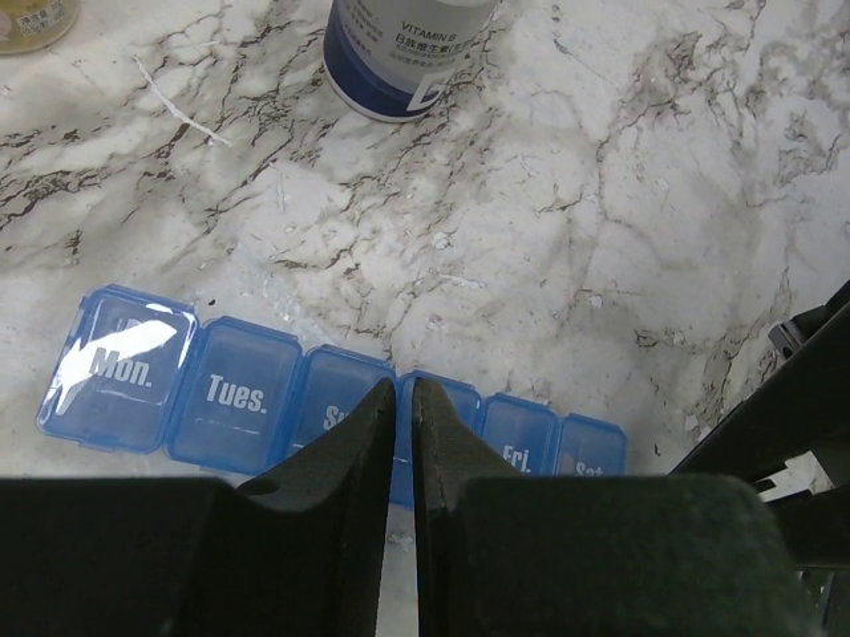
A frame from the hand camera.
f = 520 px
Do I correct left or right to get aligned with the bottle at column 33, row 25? Left
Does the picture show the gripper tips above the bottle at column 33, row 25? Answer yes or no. No
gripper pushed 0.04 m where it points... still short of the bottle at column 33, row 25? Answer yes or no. Yes
